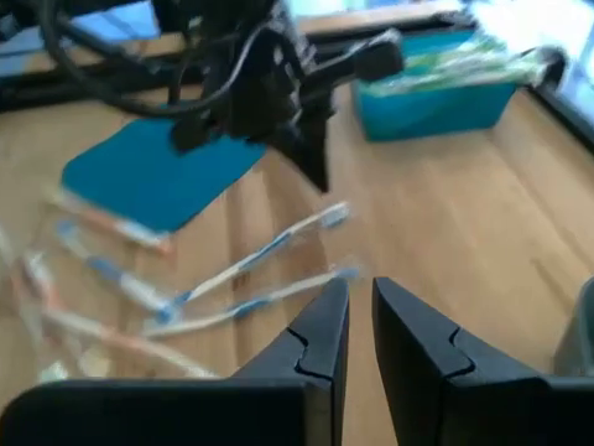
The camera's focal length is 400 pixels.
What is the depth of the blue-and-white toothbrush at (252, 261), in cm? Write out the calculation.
Actual size ≈ 20.5 cm
Endpoints: (155, 318), (348, 206)
Size in pixels = √((348 − 155)² + (318 − 206)²) = 223 px
Distance = focal length × actual size / size in pixels = 400 × 20.5 / 223 = 36.8 cm
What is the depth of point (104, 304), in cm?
34.5
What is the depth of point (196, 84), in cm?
58.2
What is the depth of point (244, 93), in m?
0.227
